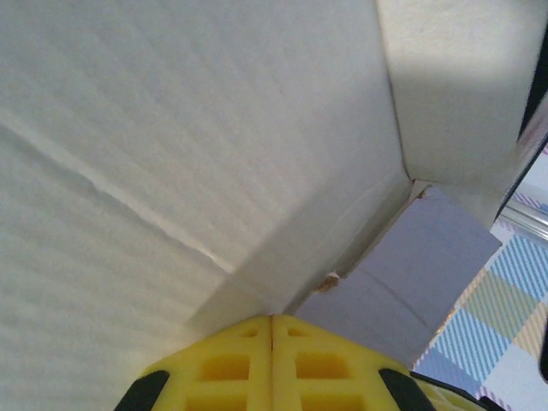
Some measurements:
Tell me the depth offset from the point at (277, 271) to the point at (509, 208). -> 0.542 m
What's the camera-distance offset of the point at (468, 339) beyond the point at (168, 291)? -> 0.510 m
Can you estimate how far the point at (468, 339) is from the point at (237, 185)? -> 0.662 m
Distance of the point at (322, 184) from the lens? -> 0.080 m
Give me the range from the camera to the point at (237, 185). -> 0.062 m
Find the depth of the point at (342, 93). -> 0.071 m
